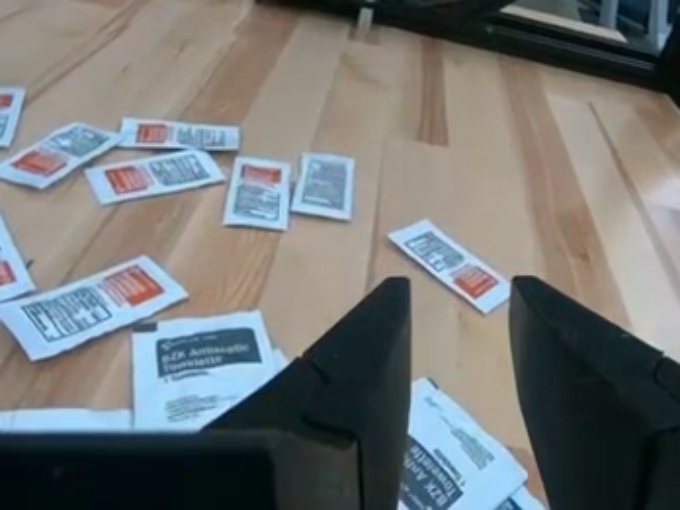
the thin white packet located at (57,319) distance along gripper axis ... 106 mm.
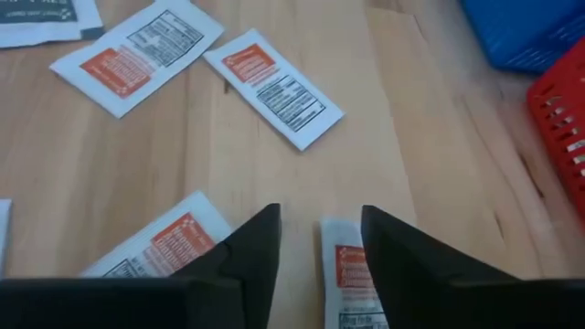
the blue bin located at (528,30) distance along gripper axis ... 83 mm.
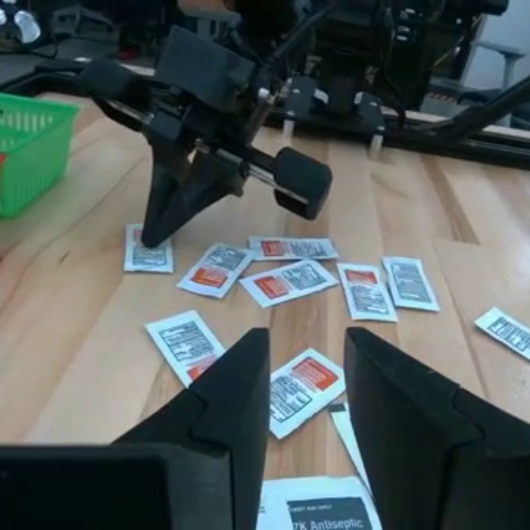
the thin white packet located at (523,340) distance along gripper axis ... 171 mm.
